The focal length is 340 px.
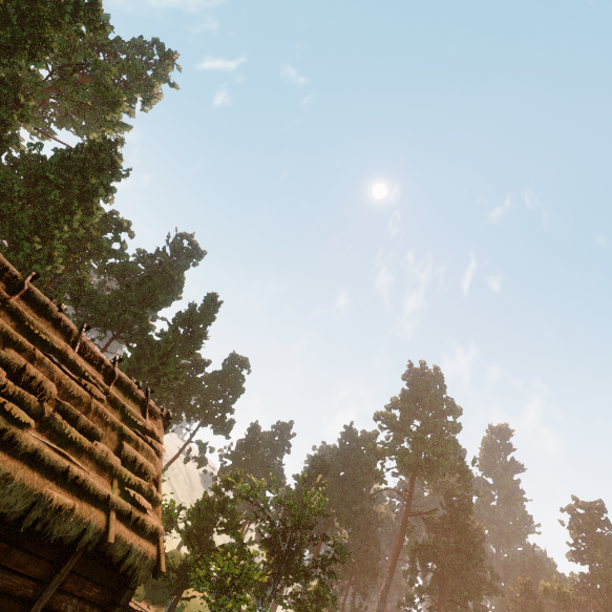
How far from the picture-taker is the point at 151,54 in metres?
56.2

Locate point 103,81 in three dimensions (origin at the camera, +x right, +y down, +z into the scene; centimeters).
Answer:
(-2454, -2719, 4243)

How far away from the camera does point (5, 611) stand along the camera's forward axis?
693 cm

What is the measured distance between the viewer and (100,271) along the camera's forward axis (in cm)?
5211

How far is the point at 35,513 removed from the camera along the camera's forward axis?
7.16m

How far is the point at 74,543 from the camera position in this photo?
26.4ft

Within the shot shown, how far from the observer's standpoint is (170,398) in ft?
168

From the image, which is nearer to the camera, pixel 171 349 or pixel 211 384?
pixel 171 349

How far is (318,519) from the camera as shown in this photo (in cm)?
6321

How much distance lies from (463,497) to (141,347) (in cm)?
5706

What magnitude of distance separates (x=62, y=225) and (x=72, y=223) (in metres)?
2.33

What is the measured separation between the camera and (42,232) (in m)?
30.4

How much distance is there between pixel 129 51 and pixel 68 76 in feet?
64.3

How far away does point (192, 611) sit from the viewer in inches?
1320

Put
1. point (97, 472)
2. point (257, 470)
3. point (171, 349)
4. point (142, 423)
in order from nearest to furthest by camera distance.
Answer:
point (97, 472), point (142, 423), point (171, 349), point (257, 470)

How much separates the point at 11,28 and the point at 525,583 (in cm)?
8986

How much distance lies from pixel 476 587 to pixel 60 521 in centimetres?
6087

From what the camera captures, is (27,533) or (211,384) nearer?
(27,533)

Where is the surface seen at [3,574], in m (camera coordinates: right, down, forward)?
(-6.26, 5.60, 6.95)

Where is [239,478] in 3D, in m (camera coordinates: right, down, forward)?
(-7.29, 19.29, 37.03)

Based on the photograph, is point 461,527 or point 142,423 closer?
point 142,423

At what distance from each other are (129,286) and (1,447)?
154 ft

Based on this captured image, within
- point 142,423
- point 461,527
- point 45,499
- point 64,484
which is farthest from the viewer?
point 461,527
